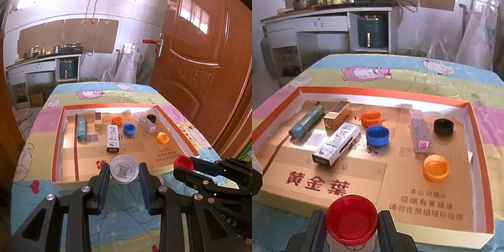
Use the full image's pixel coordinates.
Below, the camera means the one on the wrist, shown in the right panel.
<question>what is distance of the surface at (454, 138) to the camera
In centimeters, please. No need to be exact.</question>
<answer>about 29cm</answer>
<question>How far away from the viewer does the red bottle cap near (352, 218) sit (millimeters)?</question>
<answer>about 116mm</answer>
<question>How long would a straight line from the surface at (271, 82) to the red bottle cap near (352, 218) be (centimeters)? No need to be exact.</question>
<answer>about 246cm</answer>
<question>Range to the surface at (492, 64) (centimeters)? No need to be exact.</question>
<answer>about 127cm</answer>
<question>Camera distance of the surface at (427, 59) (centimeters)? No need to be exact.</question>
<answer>about 60cm</answer>
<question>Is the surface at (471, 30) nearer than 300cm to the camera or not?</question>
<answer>yes</answer>
